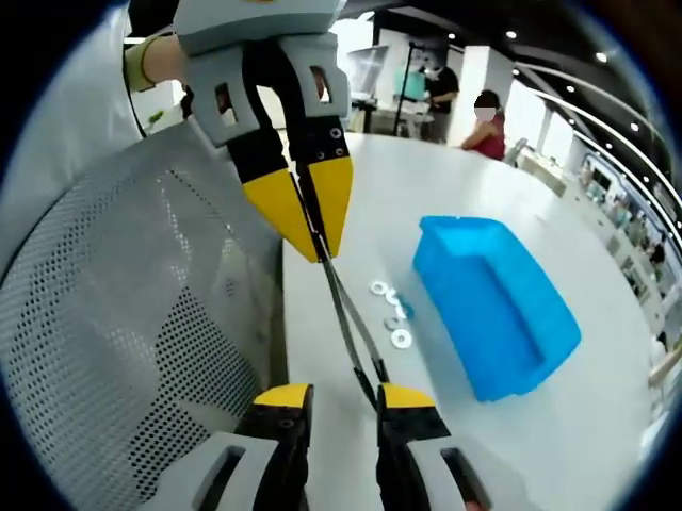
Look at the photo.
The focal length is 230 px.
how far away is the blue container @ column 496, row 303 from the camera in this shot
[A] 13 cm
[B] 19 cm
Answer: B
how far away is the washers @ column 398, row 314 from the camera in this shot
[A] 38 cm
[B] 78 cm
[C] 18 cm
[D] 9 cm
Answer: C
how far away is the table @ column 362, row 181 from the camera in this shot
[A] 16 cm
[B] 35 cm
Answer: B
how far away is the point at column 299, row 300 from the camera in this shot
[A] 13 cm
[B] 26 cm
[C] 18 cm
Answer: C
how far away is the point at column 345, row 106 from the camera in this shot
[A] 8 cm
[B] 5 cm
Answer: A
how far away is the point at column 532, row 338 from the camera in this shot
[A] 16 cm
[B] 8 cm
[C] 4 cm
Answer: A
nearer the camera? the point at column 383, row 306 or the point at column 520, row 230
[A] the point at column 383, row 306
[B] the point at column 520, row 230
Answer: A
